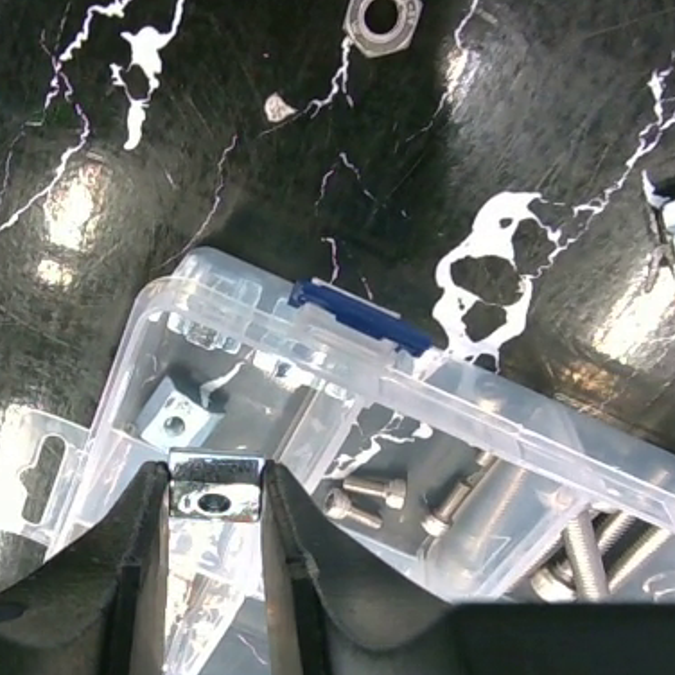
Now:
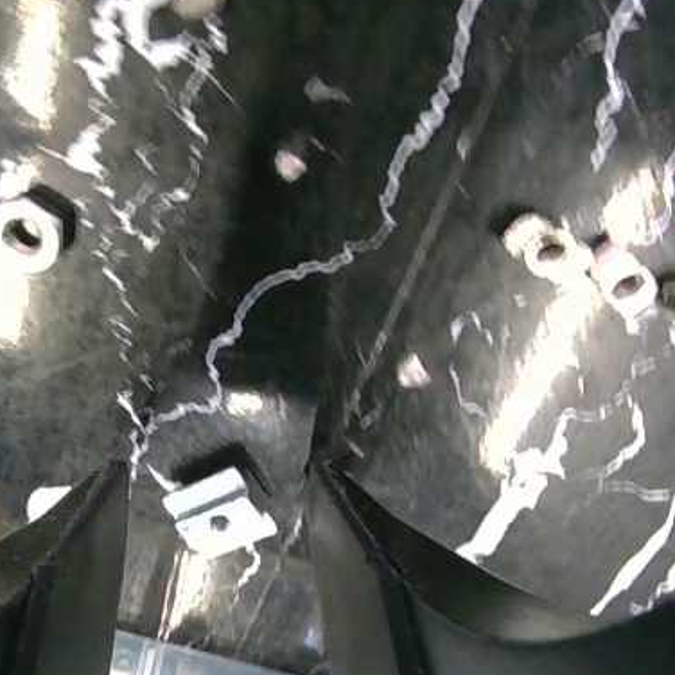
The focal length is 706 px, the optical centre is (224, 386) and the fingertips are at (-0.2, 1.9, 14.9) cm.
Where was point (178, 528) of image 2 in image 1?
[671, 242]
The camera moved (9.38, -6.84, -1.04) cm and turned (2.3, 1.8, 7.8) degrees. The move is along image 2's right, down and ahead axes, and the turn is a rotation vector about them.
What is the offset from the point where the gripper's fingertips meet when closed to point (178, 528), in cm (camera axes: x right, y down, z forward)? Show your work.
In image 1: (671, 242)
Lens distortion: small
Corrected for the turn = (671, 242) rotated by (-2.3, -1.8, -7.8) degrees = (616, 218)
Shift in x = 616 − 178 = 438 px
Pixels from centre = 616 − 224 = 392 px
Depth = (focal length × move right − pixels from centre × move ahead) ÷ shift = (706 × 9.38 − 392 × (-1.04)) ÷ 438 = (6622.28 − (-407.68)) ÷ 438 = 7029.96 ÷ 438 = 16.1 cm
Right of the camera = (x − centre x) × depth ÷ focal length = (178 − 224) × 16.1 ÷ 706 = -1.0 cm
Down from the camera = (y − centre y) × depth ÷ focal length = (528 − 386) × 16.1 ÷ 706 = 3.2 cm
Offset = (right, down, depth) − fingertips = (-1.0, 3.2, 16.1) − (-0.2, 1.9, 14.9) = (-0.8, 1.3, 1.2) cm
Is that point where the fingertips would close? maybe
